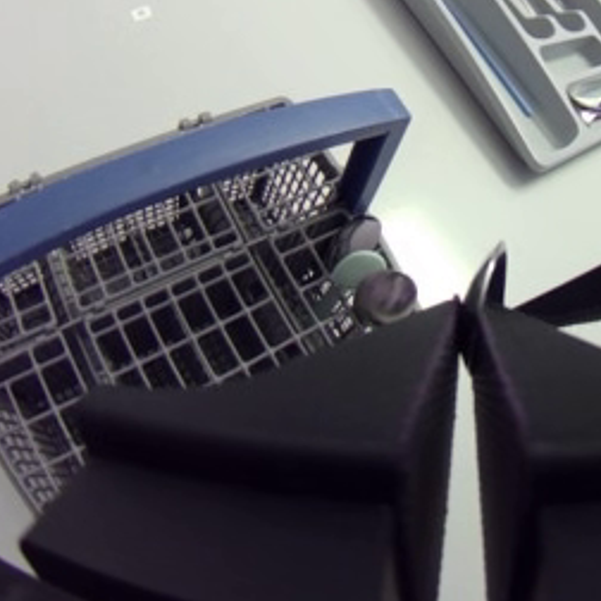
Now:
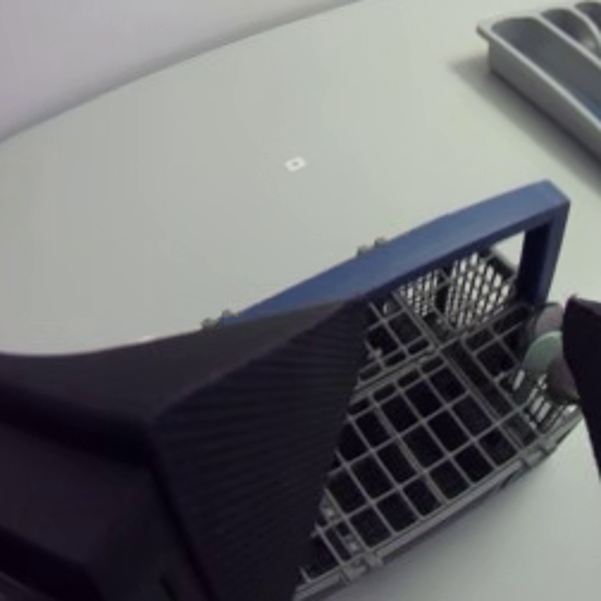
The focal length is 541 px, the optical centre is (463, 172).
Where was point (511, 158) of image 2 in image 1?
[365, 48]
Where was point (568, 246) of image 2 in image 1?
[400, 159]
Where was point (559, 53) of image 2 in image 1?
out of view
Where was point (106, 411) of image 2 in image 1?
on the gripper
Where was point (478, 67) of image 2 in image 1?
out of view
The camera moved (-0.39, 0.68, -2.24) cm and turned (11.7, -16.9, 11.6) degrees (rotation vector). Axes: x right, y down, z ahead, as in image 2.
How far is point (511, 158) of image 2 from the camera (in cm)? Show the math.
Match in image 1: (365, 48)
Lens distortion: small
Without the rotation = (365, 48) rotated by (-11.7, 16.9, -11.6) degrees = (515, 167)
Parallax in y = 167 - 158 = 9 px, too small to triangulate
Depth by eye: about 55.6 cm
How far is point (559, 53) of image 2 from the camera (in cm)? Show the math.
Match in image 1: out of view, so can't triangulate
Depth by eye: about 65.3 cm
